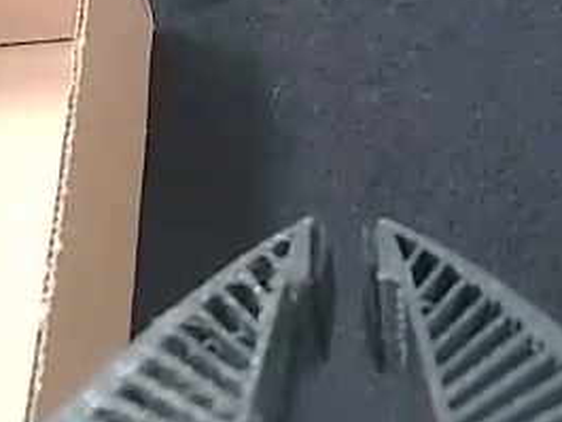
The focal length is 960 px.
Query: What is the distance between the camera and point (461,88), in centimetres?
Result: I'd estimate 23.1 centimetres.
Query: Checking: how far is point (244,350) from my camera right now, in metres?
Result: Depth: 0.109 metres.
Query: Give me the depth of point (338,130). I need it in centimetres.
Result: 23.1 centimetres.
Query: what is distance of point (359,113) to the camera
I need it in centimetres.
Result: Roughly 23.2 centimetres from the viewpoint.
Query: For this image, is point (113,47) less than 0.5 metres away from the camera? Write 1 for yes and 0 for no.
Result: 1
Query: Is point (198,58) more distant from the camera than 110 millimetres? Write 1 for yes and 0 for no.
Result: 1
